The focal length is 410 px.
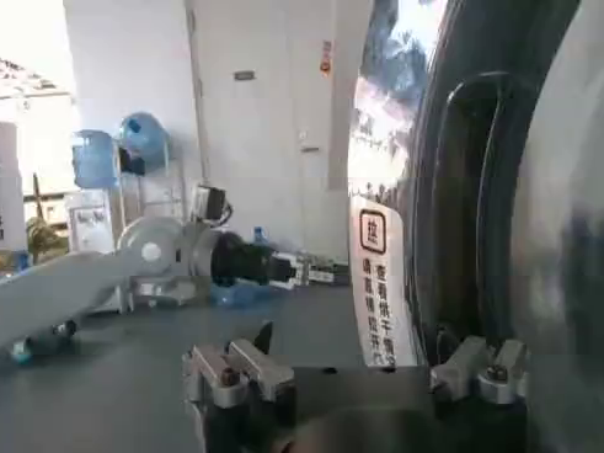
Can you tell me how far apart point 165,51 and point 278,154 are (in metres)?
1.280

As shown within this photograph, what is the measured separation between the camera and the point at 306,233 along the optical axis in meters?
3.738

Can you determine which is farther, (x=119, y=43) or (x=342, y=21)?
(x=119, y=43)

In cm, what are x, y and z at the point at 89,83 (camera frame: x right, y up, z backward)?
(-176.8, 119.2, -354.2)

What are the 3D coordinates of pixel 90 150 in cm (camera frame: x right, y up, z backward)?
(-155.5, 55.6, -313.0)

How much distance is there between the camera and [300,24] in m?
3.708

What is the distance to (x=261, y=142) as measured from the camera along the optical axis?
368.7 centimetres

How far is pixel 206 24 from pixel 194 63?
359mm

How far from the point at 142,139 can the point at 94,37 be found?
1216mm

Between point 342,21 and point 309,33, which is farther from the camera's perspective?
point 309,33

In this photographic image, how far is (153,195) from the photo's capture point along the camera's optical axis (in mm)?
3436

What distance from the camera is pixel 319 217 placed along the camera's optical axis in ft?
12.323

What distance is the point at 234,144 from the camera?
3652 millimetres

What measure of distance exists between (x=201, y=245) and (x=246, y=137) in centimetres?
323.6

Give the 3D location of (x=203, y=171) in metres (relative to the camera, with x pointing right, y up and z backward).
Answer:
(-0.847, 0.473, -3.622)

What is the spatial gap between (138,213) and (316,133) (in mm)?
1673

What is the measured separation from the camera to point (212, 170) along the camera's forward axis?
3.621 metres

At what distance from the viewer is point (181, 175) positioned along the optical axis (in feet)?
11.474

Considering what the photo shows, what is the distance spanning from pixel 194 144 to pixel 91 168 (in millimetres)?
831

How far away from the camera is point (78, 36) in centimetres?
352.5
